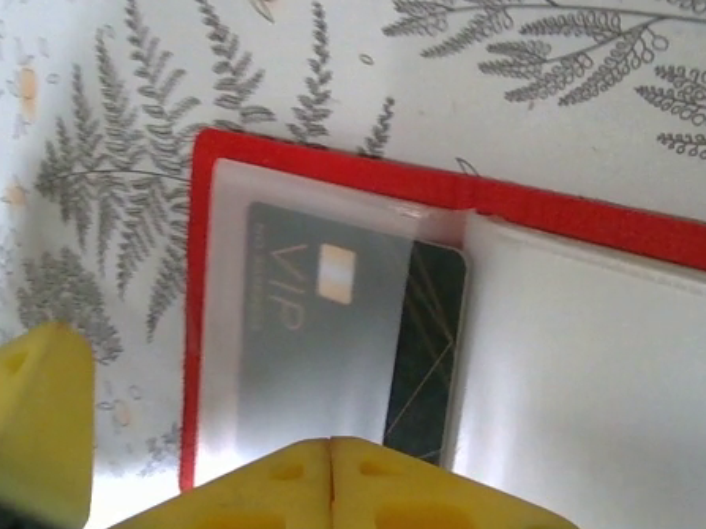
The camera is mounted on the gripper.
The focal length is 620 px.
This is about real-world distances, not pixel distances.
As the crow flies, the point at column 588, row 452 to the point at column 556, row 479 is 8 mm.
From the viewpoint of this photo, the grey-green VIP card seen at column 319, row 313 is 129 mm away.
From the grey-green VIP card seen at column 319, row 313 to the point at column 646, row 370 it is 61 mm.
The distance from the point at column 411, row 217 to the point at column 621, row 526 is 61 mm.
From the viewpoint of this photo, the point at column 172, row 131 is 165 mm away.
The distance from the point at column 172, row 131 to the point at column 338, row 57 is 60 mm.
